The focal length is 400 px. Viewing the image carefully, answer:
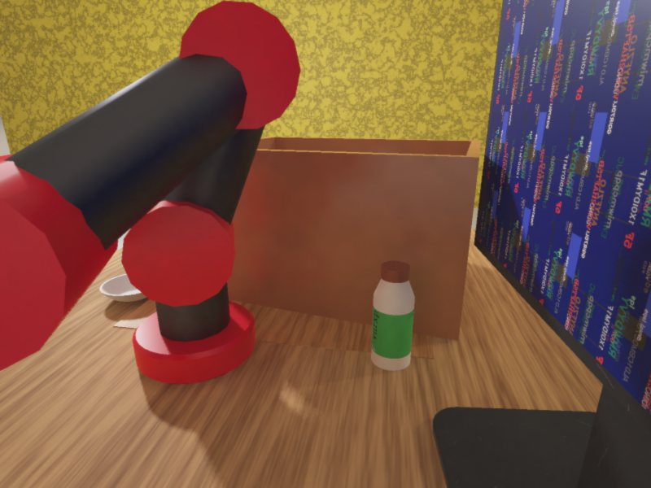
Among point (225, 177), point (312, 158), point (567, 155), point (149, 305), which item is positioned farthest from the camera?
point (149, 305)

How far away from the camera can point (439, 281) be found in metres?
0.476

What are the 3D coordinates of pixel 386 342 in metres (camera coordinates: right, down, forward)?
(0.065, 0.105, 0.425)

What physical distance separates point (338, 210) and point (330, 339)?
0.523ft

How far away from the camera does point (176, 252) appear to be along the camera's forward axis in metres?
0.378

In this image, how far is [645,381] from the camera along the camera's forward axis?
0.689ft

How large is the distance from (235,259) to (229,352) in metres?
0.177

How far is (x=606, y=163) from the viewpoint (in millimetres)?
244

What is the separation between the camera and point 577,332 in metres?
0.273

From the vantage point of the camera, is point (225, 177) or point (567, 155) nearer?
point (567, 155)

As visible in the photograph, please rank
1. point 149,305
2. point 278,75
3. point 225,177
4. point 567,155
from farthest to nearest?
1. point 149,305
2. point 225,177
3. point 278,75
4. point 567,155

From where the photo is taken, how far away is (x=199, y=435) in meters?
0.350

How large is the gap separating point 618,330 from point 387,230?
27.4cm

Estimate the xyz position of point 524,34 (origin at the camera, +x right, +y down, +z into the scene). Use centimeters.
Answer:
(18.0, -18.9, 36.2)

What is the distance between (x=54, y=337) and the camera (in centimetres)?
50.2

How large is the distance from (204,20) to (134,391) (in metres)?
0.353

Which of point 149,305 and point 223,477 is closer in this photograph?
point 223,477

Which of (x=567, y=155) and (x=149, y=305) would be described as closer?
(x=567, y=155)

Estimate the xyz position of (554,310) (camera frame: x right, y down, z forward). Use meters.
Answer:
(0.173, 0.050, 0.303)

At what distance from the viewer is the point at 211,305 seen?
427mm

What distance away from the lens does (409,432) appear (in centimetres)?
35.2

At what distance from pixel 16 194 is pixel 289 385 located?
0.979 ft

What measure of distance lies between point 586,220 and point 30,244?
32.1 cm
